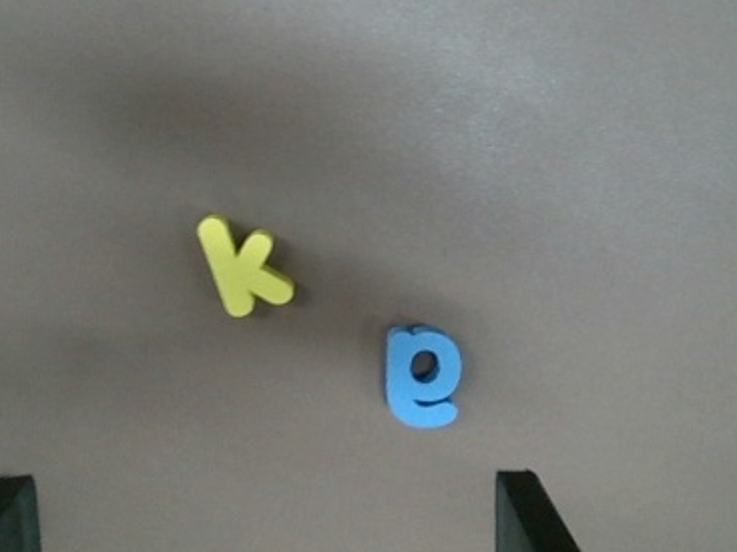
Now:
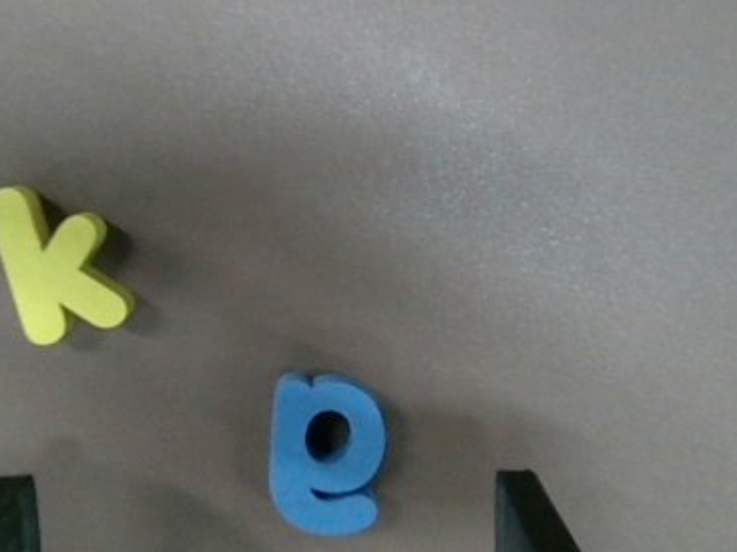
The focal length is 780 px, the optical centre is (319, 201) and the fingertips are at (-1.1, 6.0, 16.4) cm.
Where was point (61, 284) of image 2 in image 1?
[248, 278]
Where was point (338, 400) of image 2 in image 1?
[430, 343]
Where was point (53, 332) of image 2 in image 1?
[245, 308]
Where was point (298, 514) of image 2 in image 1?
[406, 416]
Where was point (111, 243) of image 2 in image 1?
[279, 249]
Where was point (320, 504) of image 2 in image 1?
[420, 409]
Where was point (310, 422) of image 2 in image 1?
[412, 358]
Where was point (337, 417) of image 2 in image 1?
[430, 353]
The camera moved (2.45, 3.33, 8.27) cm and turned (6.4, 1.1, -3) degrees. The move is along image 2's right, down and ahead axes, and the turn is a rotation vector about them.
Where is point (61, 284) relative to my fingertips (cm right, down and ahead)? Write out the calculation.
Match in image 1: (248, 278)
Lens distortion: small
Without the rotation = (248, 278) rotated by (-6.4, -1.1, 3) degrees = (225, 363)
Shift in x = 225 - 61 = 164 px
Pixels from centre = 225 - 319 = -94 px
Depth = (focal length * move right - pixels from centre * move ahead) / shift = (780 * 2.45 - (-94) * 8.27) / 164 = (1911 - (-777.38)) / 164 = 2688.38 / 164 = 16.4 cm
Right of the camera = (x - centre x) * depth / focal length = (61 - 319) * 16.4 / 780 = -5.4 cm
Down from the camera = (y - centre y) * depth / focal length = (284 - 201) * 16.4 / 780 = 1.7 cm
Offset = (right, down, depth) - fingertips = (-5.4, 1.7, 16.4) - (-1.1, 6.0, 16.4) = (-4.3, -4.3, 0.0) cm
Between the fingers? no
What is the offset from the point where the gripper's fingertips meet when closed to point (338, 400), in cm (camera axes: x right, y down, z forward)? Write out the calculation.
Match in image 1: (430, 343)
Lens distortion: small
Without the rotation = (430, 343) rotated by (-6.4, -1.1, 3) degrees = (408, 440)
Shift in x = 408 - 338 = 70 px
Pixels from centre = 408 - 319 = 89 px
Depth = (focal length * move right - pixels from centre * move ahead) / shift = (780 * 2.45 - 89 * 8.27) / 70 = (1911 - 736.03) / 70 = 1174.97 / 70 = 16.8 cm
Right of the camera = (x - centre x) * depth / focal length = (338 - 319) * 16.8 / 780 = 0.4 cm
Down from the camera = (y - centre y) * depth / focal length = (400 - 201) * 16.8 / 780 = 4.3 cm
Offset = (right, down, depth) - fingertips = (0.4, 4.3, 16.8) - (-1.1, 6.0, 16.4) = (1.5, -1.7, 0.4) cm
Between the fingers? maybe
